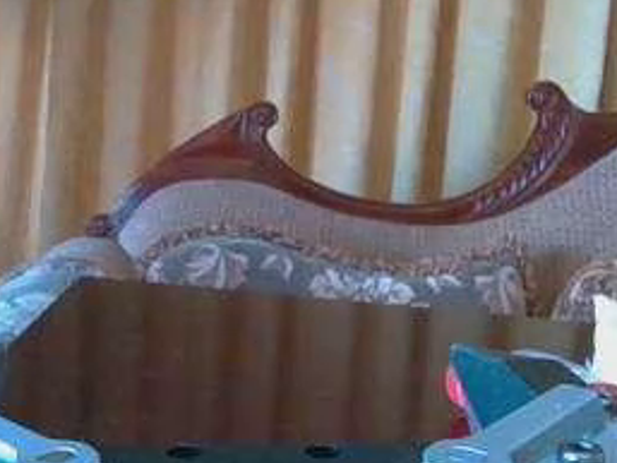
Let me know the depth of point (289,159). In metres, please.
Roughly 2.443 metres.
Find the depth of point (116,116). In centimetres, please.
Roughly 245.4 centimetres.
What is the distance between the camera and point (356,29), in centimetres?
Maybe 240.0 centimetres.
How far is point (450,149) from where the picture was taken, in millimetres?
I'd estimate 2481 millimetres.
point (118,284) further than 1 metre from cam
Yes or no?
no
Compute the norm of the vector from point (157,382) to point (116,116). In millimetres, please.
The distance is about 1964 millimetres.
